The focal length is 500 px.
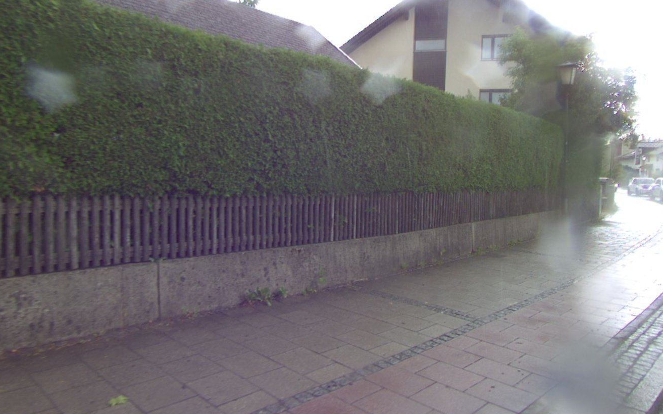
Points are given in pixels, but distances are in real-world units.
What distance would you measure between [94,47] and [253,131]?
68.1 inches

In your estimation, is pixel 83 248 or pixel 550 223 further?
pixel 550 223

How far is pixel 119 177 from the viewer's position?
399 centimetres

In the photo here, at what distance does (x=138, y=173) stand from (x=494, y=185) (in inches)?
291

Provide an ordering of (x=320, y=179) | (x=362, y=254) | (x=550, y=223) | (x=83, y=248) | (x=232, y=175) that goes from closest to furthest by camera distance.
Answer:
(x=83, y=248) < (x=232, y=175) < (x=320, y=179) < (x=362, y=254) < (x=550, y=223)

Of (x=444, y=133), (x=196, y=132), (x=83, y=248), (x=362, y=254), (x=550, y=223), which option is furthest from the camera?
(x=550, y=223)

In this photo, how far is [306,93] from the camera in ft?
18.1

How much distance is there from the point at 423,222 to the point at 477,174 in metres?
1.91

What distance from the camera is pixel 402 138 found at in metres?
6.99

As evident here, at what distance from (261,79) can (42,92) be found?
7.09 ft

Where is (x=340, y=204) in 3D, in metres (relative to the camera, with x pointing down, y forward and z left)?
(-0.03, 6.14, -0.09)

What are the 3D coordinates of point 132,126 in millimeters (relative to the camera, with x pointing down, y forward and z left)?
(-637, 3959, 1643)

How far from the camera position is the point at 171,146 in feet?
14.0

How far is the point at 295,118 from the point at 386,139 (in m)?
1.79

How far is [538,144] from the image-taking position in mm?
11462

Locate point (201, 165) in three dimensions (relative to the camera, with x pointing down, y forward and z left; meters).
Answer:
(-0.37, 4.53, 1.21)

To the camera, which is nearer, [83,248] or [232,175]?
[83,248]

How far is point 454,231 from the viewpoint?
8.42 metres

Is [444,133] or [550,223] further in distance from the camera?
[550,223]

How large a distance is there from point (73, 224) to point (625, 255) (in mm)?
9213

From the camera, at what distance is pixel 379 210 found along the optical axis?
6.82 metres

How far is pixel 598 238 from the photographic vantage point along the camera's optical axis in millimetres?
11709

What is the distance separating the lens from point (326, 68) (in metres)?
5.82
